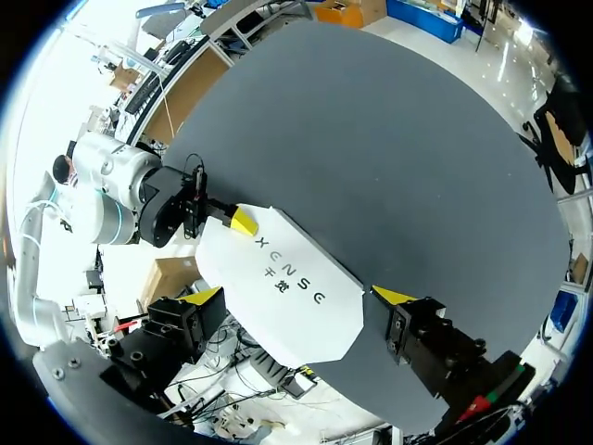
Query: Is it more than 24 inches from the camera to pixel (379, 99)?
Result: No.
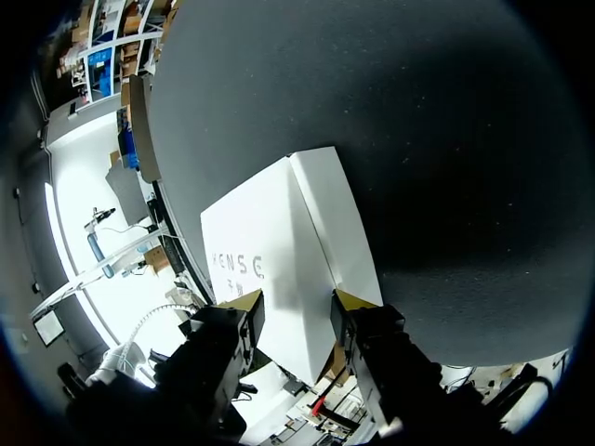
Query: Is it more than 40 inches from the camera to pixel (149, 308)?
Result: Yes.
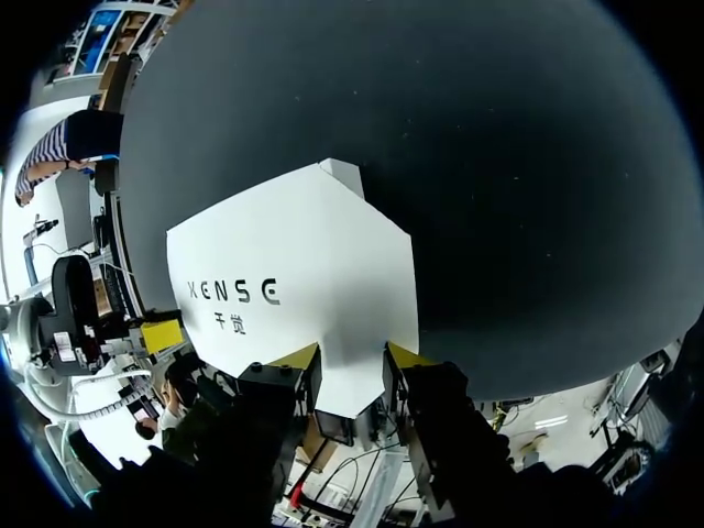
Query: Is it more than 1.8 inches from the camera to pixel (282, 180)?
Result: Yes.
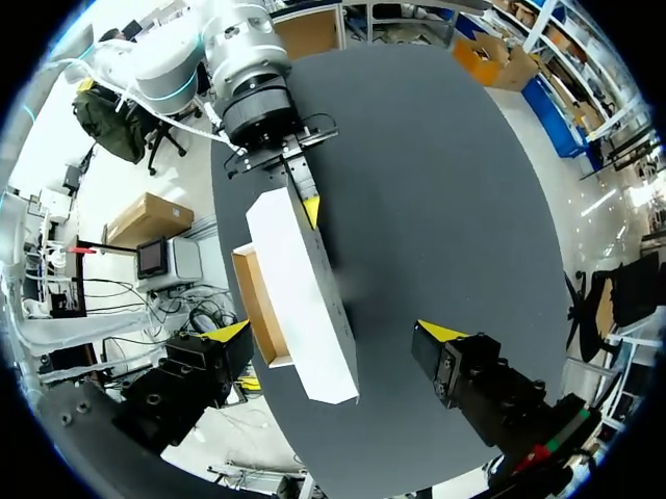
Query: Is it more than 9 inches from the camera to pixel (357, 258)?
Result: Yes.
